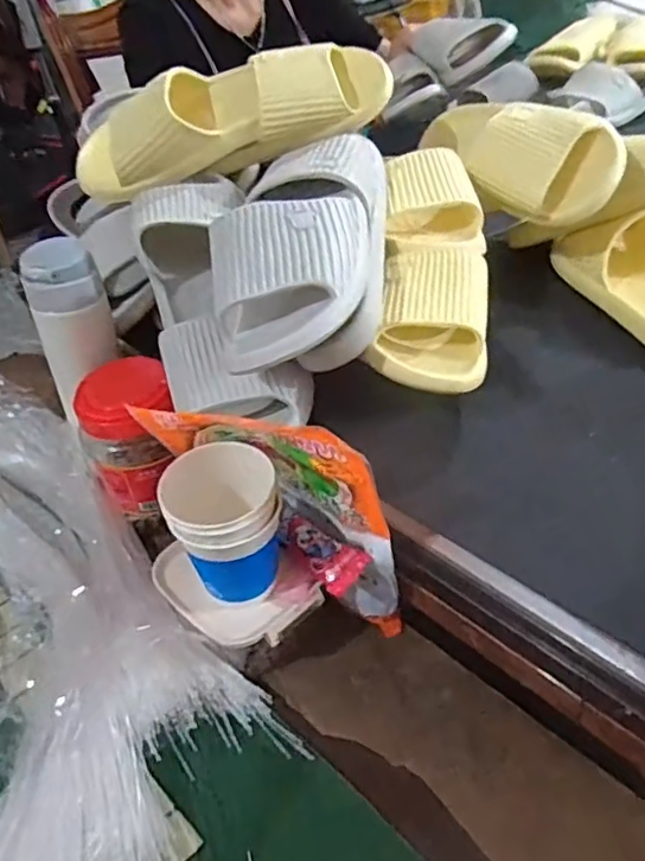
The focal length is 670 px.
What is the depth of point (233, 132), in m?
0.588
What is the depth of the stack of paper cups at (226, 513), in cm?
44.5
